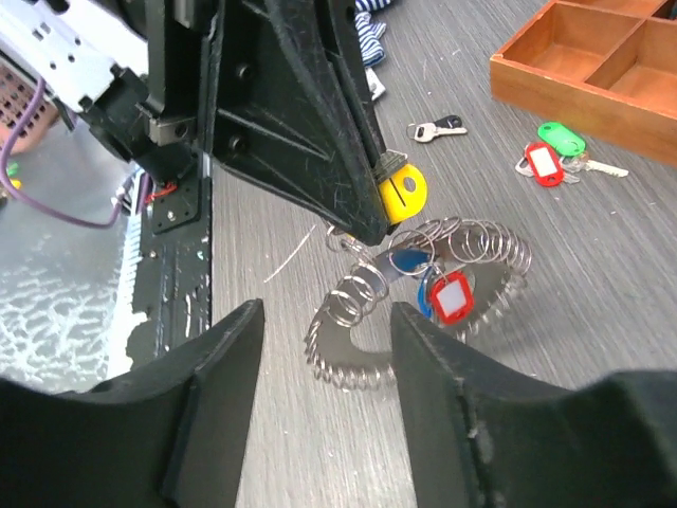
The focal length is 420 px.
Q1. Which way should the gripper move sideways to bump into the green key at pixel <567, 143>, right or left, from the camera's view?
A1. right

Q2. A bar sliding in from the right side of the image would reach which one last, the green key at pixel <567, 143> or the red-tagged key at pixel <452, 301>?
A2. the red-tagged key

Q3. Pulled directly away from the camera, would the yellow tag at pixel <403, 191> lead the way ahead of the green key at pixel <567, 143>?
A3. no

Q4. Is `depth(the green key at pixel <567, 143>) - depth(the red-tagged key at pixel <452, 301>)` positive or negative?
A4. positive

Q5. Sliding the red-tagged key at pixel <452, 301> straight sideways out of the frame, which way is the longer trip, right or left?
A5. left

